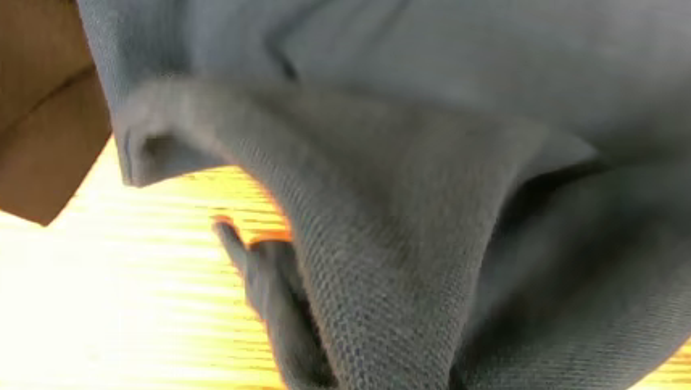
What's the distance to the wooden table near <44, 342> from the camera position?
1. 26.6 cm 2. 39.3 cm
1. 26.6 cm
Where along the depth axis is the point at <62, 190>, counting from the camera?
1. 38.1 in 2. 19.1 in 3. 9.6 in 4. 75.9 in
3. 9.6 in
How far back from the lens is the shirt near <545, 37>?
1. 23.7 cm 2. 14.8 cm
1. 23.7 cm
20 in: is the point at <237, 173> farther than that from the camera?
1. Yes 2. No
2. No
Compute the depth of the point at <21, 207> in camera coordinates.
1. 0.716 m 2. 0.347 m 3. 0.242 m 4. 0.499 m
3. 0.242 m
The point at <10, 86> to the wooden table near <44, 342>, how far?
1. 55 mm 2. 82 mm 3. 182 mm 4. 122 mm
4. 122 mm
